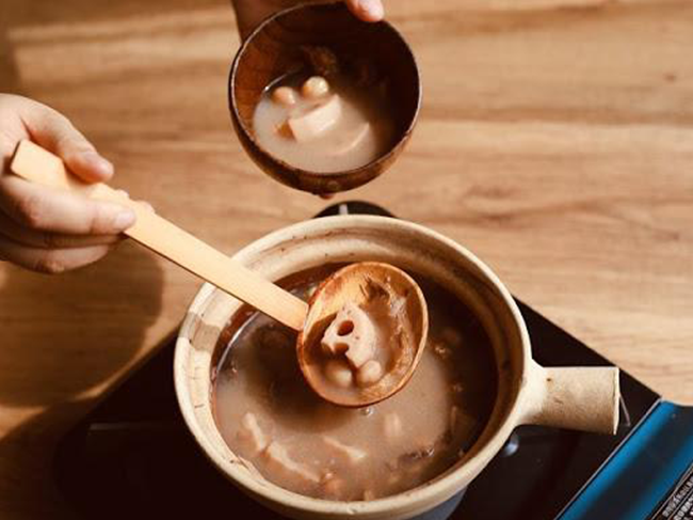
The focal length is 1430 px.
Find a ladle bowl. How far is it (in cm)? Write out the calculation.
Location: (360, 296)
Endpoints: (331, 402), (393, 266)
Size in pixels = √((393 - 331)² + (402 - 266)²) = 149 px
True size ≈ 8.4 cm
Distance = focal length · true size / size in pixels = 1430 · 8.4 / 149 = 80.6 cm
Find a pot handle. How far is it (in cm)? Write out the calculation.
Location: (573, 397)
Endpoints: (527, 395), (617, 400)
Size in pixels = √((617 - 527)² + (400 - 395)²) = 90 px
True size ≈ 4.8 cm
Distance = focal length · true size / size in pixels = 1430 · 4.8 / 90 = 76.3 cm
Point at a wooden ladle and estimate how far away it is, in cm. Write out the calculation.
Location: (243, 276)
Endpoints: (13, 160), (419, 352)
Size in pixels = √((419 - 13)² + (352 - 160)²) = 449 px
True size ≈ 24.6 cm
Distance = focal length · true size / size in pixels = 1430 · 24.6 / 449 = 78.3 cm
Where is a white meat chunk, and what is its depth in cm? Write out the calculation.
Location: (351, 335)
Endpoints: (344, 304), (358, 367)
Size in pixels = √((358 - 344)² + (367 - 304)²) = 65 px
True size ≈ 3.6 cm
Distance = focal length · true size / size in pixels = 1430 · 3.6 / 65 = 79.2 cm
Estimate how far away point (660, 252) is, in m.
0.963
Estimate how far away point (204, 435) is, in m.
0.750
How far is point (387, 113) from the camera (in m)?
0.901
